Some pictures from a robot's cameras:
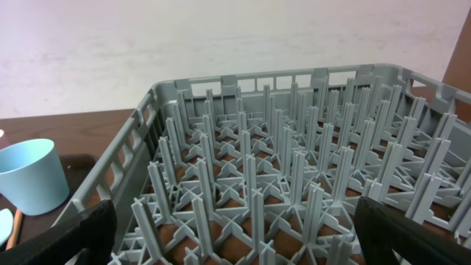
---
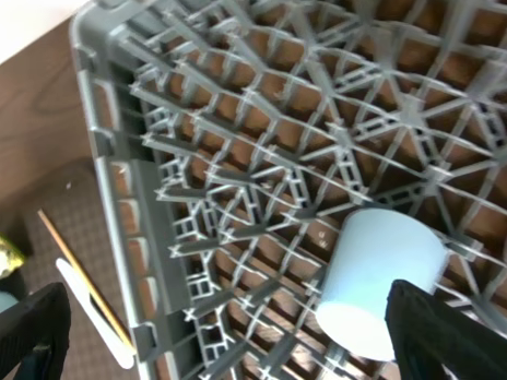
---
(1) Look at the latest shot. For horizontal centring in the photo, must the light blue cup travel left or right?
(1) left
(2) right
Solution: 1
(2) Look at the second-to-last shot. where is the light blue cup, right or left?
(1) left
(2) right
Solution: 1
